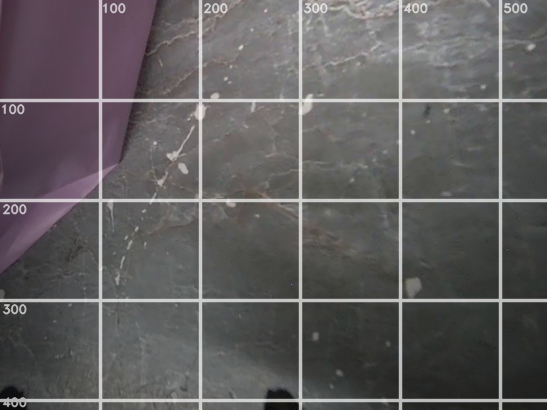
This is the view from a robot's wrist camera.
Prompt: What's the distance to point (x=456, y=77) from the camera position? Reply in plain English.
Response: The distance between the camera and point (x=456, y=77) comes out to 0.148 metres.

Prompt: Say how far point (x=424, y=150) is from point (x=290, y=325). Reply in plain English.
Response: Point (x=290, y=325) lies at a distance from point (x=424, y=150) of about 0.067 metres.

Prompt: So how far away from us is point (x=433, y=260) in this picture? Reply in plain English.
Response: The camera sees point (x=433, y=260) at a depth of 0.150 metres.

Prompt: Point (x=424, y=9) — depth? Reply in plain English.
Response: In camera coordinates, point (x=424, y=9) has a depth of 0.148 metres.

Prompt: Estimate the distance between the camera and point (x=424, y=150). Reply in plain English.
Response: From the viewpoint of this photo, point (x=424, y=150) is 0.149 metres away.

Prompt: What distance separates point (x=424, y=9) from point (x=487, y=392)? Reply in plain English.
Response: Between point (x=424, y=9) and point (x=487, y=392), the distance is 0.107 metres.

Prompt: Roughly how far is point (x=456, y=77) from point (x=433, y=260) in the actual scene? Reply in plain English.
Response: The 3D distance between point (x=456, y=77) and point (x=433, y=260) comes to 0.052 metres.

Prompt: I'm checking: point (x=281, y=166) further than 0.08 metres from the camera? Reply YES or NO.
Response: YES

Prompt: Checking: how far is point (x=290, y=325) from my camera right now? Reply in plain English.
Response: Point (x=290, y=325) is at a depth of 0.153 metres.

